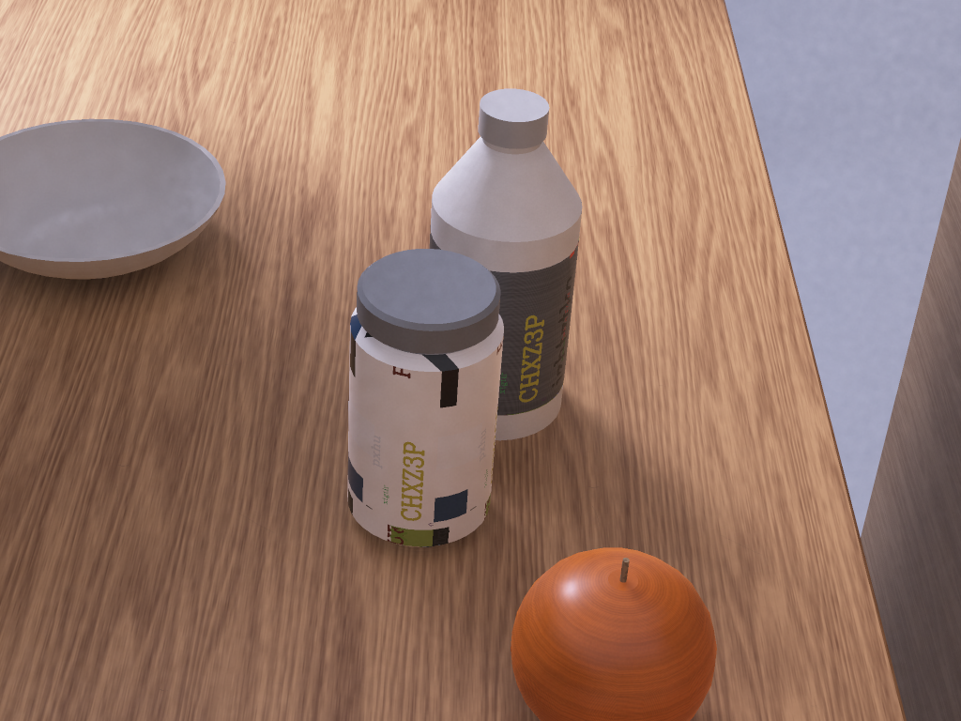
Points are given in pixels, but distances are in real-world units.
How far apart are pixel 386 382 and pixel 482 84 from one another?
44.4 cm

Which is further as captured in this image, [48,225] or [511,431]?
[48,225]

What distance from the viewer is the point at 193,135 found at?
1032 mm

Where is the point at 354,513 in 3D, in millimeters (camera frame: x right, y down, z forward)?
(-55, 67, 760)

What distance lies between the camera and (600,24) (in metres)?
1.184

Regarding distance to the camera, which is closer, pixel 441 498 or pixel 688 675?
pixel 688 675

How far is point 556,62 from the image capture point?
1.135 metres

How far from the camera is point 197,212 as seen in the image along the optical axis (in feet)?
3.070

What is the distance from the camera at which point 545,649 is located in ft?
2.093

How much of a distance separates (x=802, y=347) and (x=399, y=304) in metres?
0.281

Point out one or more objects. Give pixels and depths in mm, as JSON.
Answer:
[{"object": "jar", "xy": [423, 396], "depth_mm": 701}, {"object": "bowl", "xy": [101, 196], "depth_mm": 964}]

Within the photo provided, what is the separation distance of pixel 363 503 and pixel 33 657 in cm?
15.0

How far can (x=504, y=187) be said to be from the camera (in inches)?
29.62

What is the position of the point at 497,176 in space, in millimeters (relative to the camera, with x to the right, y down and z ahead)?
(7, -79, 753)

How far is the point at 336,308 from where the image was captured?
0.898 metres

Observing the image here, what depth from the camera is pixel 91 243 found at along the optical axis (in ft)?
3.039

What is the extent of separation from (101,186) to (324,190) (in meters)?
0.123

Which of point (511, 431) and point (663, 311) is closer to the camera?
point (511, 431)
